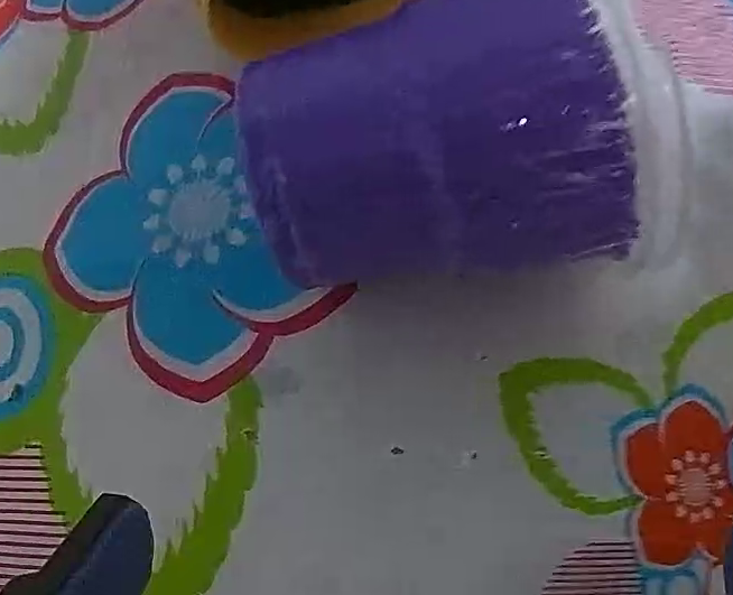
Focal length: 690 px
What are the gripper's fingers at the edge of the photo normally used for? They are used to grasp and hold things.
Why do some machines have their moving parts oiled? Oil reduces friction, so the parts move smoothly and wear out more slowly.
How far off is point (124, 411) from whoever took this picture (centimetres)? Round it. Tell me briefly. That's 16 centimeters.
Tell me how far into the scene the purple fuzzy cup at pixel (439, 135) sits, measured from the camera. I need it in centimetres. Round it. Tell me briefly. The purple fuzzy cup at pixel (439, 135) sits about 12 centimeters away.
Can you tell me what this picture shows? A purple cup-shaped object with a whitish rim lies on its side on a white surface printed with blue and red flowers, with part of a yellow and dark item at the top edge.
